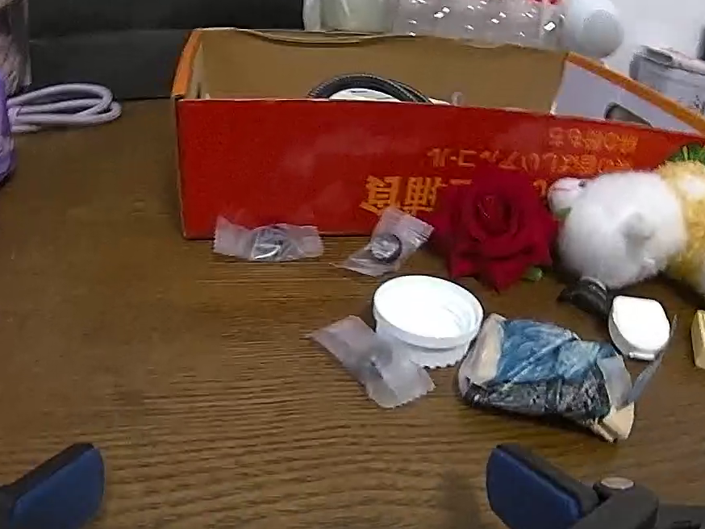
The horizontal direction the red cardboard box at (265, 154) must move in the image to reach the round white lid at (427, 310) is right.
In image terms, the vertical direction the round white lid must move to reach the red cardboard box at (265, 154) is up.
